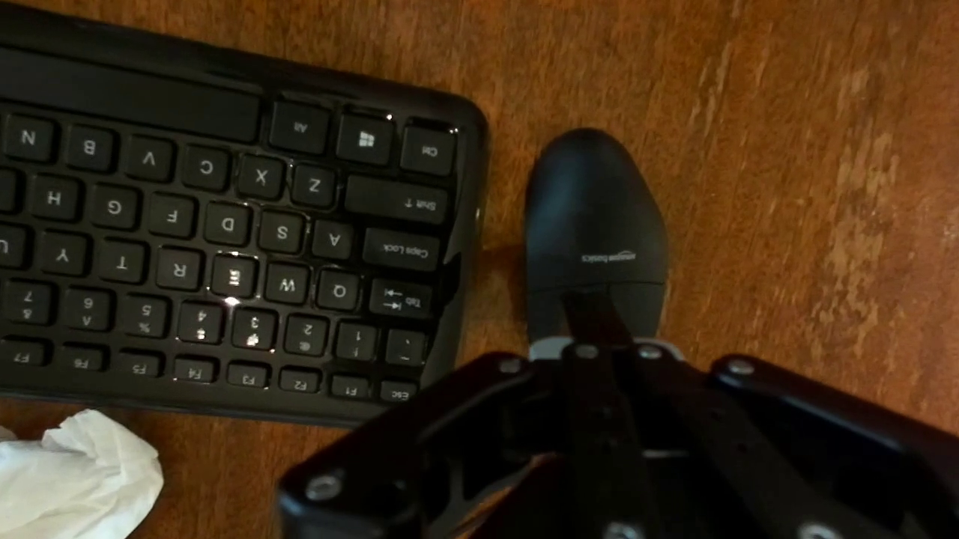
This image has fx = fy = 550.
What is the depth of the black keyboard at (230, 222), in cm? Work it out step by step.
Actual span: about 13.4 cm
Edge pixels: (213, 412), (246, 54)
Span in the image = sqrt((246 - 213)^2 + (412 - 54)^2) = 360 px
Distance from the camera = focal length * actual span / span in the image = 550 * 13.4 / 360 = 20.5 cm
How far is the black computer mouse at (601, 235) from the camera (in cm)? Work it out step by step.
Actual span: about 5.8 cm
Edge pixels: (525, 238), (667, 233)
Span in the image = sqrt((667 - 525)^2 + (238 - 233)^2) = 142 px
Distance from the camera = focal length * actual span / span in the image = 550 * 5.8 / 142 = 22.5 cm
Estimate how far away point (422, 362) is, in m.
0.219
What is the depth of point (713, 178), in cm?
24.7
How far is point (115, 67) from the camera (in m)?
0.191
